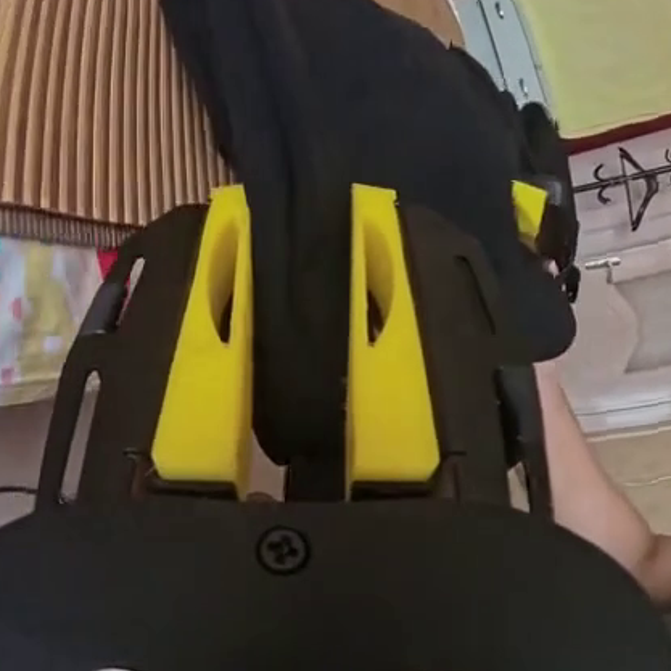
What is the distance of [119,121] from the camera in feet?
0.681

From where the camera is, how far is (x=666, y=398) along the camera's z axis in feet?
8.387

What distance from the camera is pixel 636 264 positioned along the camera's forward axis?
8.067ft

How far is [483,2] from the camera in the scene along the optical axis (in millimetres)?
2058

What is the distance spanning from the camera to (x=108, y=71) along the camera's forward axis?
0.649ft

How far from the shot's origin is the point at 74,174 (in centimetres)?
18.6

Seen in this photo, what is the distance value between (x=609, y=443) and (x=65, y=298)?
2.163 meters

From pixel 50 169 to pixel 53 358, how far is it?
0.091m

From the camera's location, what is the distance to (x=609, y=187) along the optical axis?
232.7 centimetres

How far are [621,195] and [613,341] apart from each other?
910 mm

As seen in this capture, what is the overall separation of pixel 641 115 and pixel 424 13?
1891 mm

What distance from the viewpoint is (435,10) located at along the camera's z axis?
1.021m

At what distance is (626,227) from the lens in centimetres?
241.5

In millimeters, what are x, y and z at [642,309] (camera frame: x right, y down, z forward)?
(1917, -41, 2525)

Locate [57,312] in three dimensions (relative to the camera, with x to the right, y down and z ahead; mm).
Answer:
(-131, -4, 192)

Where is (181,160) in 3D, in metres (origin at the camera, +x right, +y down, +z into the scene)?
(-0.095, -0.103, 0.250)

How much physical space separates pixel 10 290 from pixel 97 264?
48 millimetres

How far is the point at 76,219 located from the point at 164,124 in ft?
0.294
